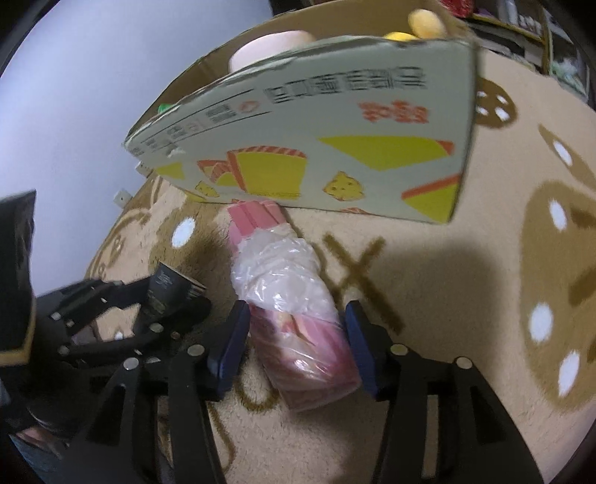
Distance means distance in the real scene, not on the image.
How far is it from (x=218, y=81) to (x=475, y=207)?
0.15m

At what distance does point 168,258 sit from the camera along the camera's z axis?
0.693ft

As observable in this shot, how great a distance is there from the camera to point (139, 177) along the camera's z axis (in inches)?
36.35

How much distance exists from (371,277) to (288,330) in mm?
56

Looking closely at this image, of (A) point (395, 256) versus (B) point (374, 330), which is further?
(A) point (395, 256)

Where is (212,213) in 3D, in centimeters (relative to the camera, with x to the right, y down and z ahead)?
(-8.2, -3.2, 21.2)

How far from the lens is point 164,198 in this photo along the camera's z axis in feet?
0.92

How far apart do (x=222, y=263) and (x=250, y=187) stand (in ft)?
0.21

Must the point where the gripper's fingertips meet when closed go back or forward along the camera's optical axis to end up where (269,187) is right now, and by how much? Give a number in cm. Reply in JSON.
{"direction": "forward", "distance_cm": 2.2}

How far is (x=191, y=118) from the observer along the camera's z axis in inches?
3.79

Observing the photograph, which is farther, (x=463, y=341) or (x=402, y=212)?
(x=402, y=212)

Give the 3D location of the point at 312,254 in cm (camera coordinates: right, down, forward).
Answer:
(0.9, 0.5, 13.4)

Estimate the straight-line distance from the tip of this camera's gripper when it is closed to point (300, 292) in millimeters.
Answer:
18

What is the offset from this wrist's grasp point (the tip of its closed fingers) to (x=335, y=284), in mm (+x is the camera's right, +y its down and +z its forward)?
(21, -14, 5)

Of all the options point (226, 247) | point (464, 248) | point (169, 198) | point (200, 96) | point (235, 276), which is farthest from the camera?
point (169, 198)

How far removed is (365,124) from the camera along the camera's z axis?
76mm

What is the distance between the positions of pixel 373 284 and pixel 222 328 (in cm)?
8.3

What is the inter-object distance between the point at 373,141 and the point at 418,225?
6.8cm

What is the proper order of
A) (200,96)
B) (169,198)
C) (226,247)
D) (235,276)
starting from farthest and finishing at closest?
(169,198), (226,247), (235,276), (200,96)

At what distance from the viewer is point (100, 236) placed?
91.8 cm

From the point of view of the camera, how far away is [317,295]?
4.59 inches

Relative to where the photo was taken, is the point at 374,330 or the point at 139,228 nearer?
the point at 374,330

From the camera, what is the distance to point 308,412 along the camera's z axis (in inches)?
4.13

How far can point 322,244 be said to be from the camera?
0.490 ft

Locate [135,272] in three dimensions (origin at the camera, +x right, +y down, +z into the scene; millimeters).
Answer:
(-196, 31, 229)

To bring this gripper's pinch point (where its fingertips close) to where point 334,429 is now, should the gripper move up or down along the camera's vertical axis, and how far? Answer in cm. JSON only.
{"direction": "down", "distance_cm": 6.3}

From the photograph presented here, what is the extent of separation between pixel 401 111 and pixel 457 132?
0.02 m
